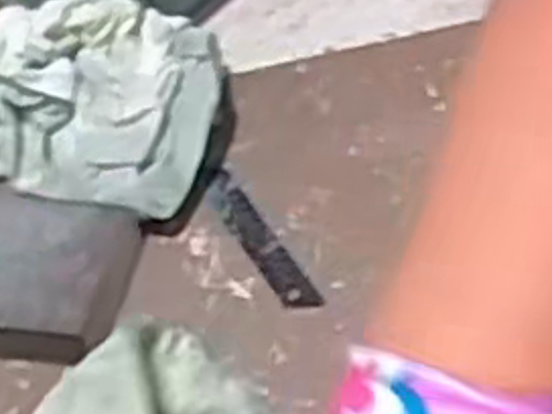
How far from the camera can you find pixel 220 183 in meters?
0.585

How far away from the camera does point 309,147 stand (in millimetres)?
589

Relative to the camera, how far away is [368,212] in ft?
1.824

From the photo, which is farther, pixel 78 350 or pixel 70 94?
pixel 70 94

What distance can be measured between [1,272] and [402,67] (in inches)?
8.58

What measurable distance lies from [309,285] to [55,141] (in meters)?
0.138

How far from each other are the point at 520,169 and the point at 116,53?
346 millimetres

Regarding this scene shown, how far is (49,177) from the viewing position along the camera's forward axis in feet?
1.891

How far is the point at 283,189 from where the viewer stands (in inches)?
22.52

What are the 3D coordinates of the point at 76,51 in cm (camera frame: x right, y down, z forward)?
(-9.2, -7.2, 59.4)

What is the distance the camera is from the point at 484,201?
10.73 inches

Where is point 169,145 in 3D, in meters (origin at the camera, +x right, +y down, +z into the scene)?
(-0.046, -0.027, 0.554)

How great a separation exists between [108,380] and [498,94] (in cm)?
17.8

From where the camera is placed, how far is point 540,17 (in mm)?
282

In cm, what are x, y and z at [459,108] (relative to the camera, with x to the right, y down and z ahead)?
(4.3, -2.3, 29.4)

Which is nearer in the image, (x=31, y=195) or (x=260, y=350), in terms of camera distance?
(x=260, y=350)

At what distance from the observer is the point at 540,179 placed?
0.878 feet

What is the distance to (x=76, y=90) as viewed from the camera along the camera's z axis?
58.7 centimetres

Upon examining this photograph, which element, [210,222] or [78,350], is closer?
[78,350]

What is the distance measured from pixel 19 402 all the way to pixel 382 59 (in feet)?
0.800

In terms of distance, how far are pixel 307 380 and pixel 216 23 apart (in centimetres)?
26.1
